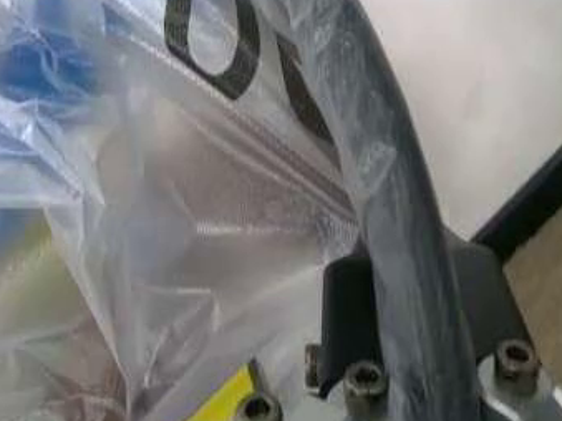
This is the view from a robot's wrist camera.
* **farther from camera (point 503,164 vs point 9,309):** Point 503,164
* **point 45,20 distance from point 458,93:** 407 millimeters
* **depth separation point 140,140 to point 458,93:** 313 millimeters
